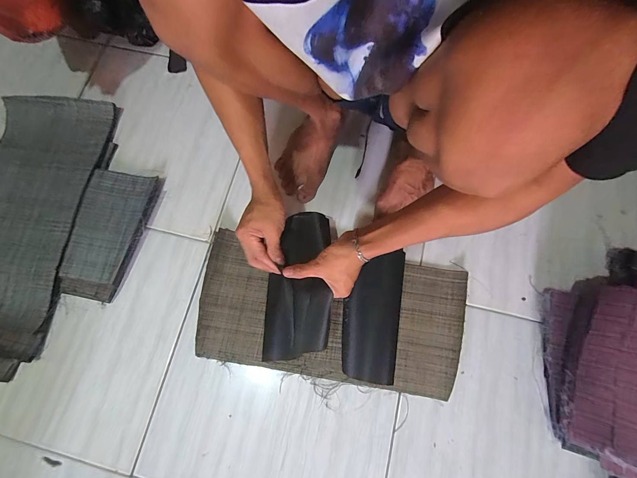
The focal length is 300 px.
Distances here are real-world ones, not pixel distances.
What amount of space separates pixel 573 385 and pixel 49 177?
0.998m

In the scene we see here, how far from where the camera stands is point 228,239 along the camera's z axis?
0.570 m

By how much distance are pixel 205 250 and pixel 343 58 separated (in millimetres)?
425

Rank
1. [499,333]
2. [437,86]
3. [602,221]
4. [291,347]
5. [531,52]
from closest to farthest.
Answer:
1. [531,52]
2. [437,86]
3. [291,347]
4. [499,333]
5. [602,221]

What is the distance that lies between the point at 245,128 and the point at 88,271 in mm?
416

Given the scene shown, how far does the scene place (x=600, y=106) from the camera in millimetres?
155

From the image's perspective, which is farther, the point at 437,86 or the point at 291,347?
the point at 291,347

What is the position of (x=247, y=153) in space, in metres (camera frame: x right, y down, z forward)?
(-0.104, -0.126, 0.441)

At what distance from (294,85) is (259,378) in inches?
18.04

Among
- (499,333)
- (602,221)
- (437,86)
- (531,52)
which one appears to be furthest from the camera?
(602,221)

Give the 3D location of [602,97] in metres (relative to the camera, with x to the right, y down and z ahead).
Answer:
(0.145, -0.072, 0.153)

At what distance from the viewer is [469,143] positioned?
0.182 m

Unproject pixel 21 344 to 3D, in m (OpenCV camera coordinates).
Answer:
(-0.525, 0.187, 0.530)

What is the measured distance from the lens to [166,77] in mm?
699

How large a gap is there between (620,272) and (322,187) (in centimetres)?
55.5

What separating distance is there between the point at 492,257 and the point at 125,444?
0.723 meters

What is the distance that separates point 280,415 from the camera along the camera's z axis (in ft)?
1.652

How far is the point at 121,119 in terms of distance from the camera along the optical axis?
0.665 m

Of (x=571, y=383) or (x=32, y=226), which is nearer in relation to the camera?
(x=571, y=383)

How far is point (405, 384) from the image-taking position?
1.678 feet

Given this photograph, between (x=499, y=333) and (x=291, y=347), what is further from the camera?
(x=499, y=333)

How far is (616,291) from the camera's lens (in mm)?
447

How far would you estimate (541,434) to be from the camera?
495 mm
